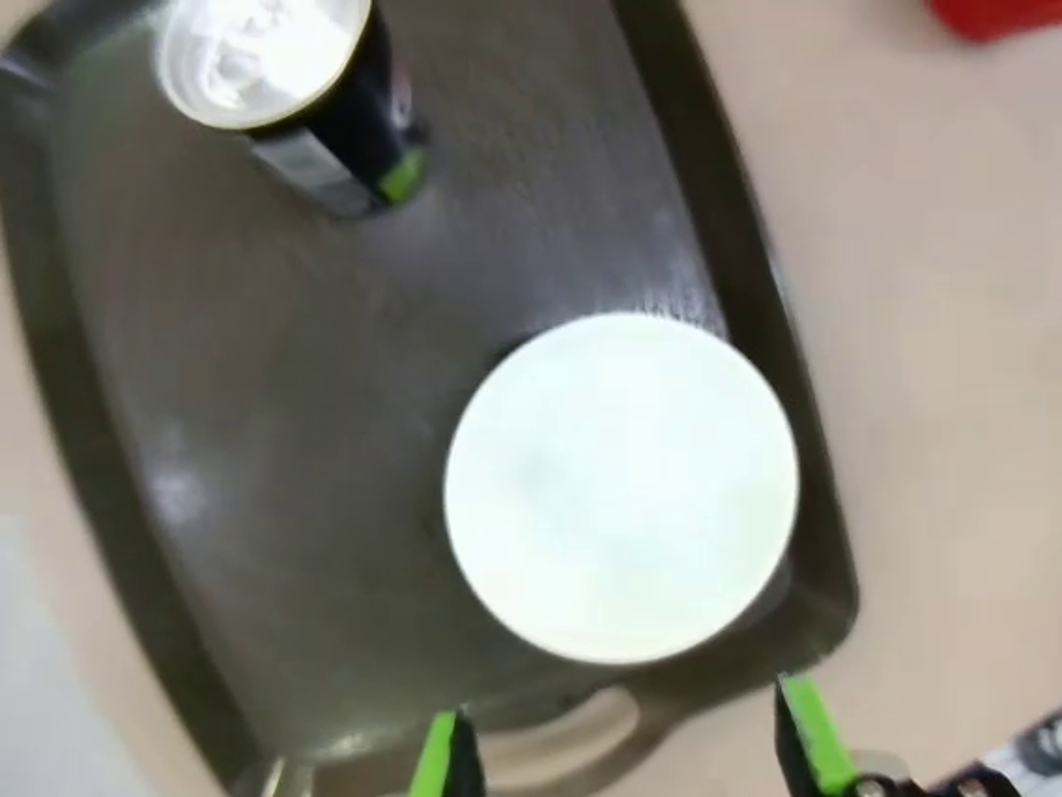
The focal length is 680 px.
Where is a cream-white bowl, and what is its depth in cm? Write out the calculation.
Position in the image: (621, 487)
Edges: (444, 490), (799, 490)
Size in pixels = 799 - 444 = 355 px
Real size ~ 11.3 cm
Depth = focal length * real size / size in pixels = 680 * 11.3 / 355 = 21.6 cm
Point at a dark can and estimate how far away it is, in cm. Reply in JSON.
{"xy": [290, 96], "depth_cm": 11.8}
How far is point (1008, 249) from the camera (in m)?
0.273
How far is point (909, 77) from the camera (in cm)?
25.4
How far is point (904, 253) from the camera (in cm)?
26.6
